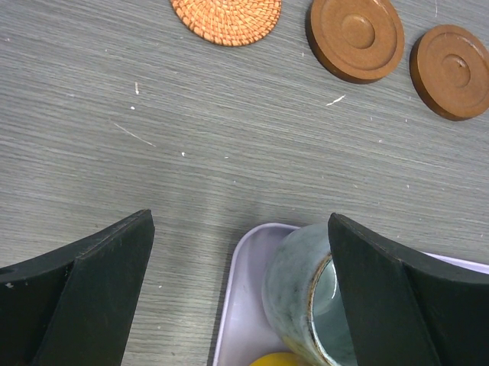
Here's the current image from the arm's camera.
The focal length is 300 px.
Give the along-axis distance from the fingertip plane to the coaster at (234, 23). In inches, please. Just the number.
8.2
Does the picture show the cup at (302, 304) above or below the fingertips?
below
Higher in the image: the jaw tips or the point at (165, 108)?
the point at (165, 108)
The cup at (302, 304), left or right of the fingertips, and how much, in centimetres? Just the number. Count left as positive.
-3.5
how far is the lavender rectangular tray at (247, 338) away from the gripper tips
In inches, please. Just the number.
5.5
